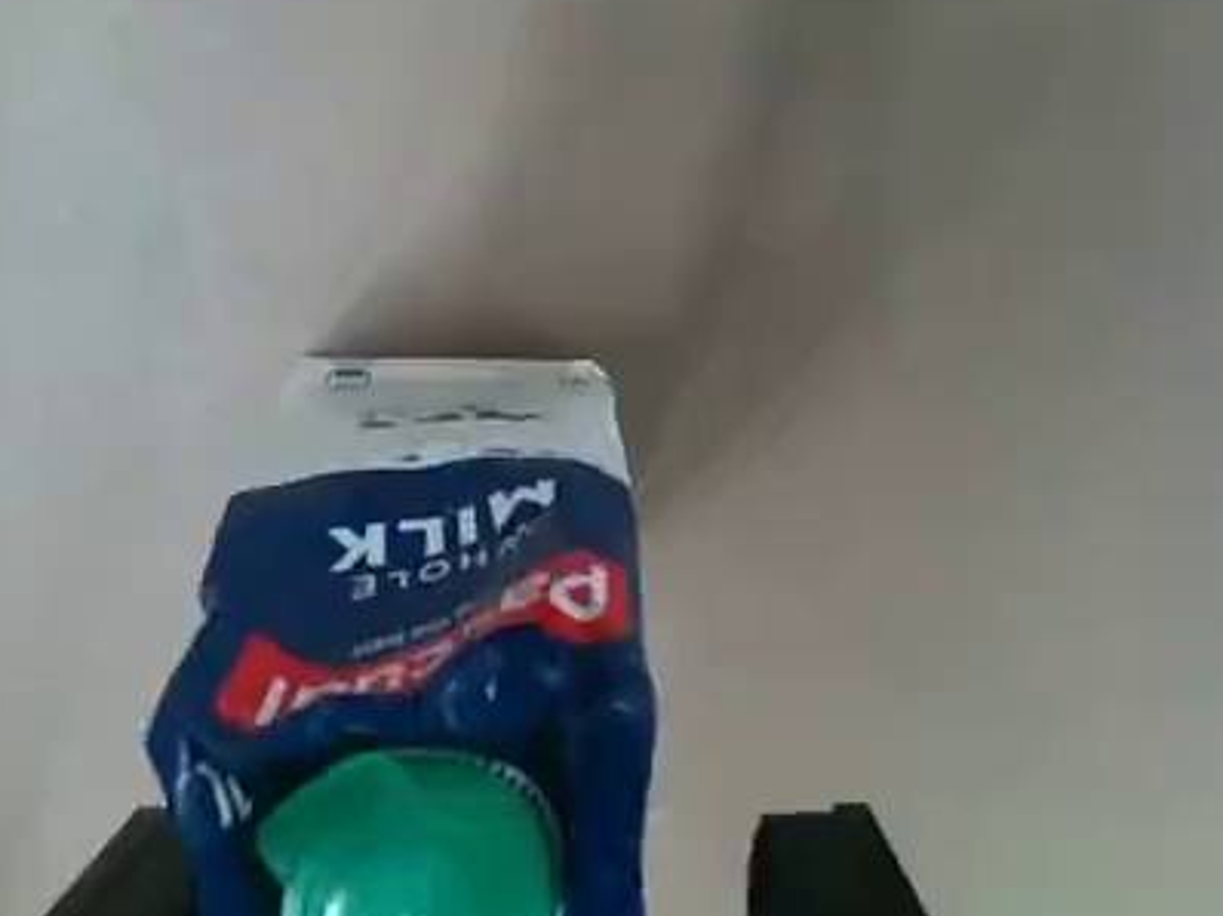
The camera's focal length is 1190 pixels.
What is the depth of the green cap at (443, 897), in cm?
13.1
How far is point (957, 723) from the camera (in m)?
0.358
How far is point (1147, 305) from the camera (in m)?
0.316
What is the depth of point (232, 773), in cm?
13.3
